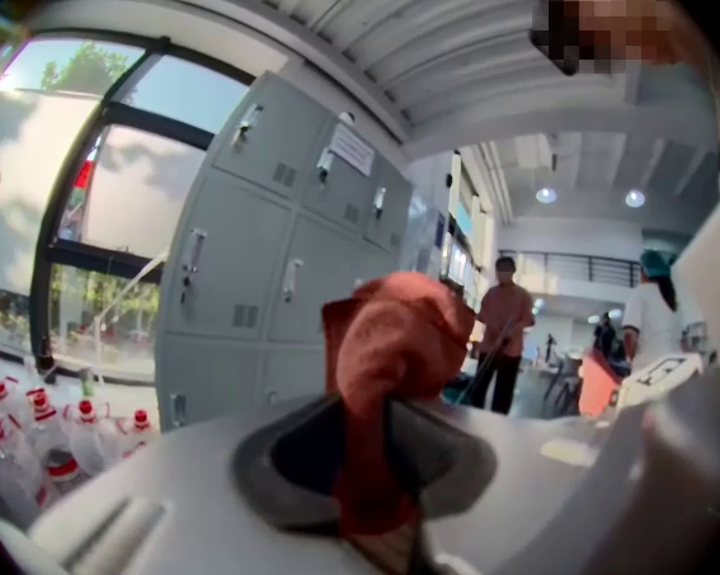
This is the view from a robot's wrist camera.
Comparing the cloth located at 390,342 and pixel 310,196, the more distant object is pixel 310,196.
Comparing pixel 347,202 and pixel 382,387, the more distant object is pixel 347,202.
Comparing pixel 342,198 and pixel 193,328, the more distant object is pixel 342,198.
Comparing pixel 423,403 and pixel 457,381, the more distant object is pixel 457,381.
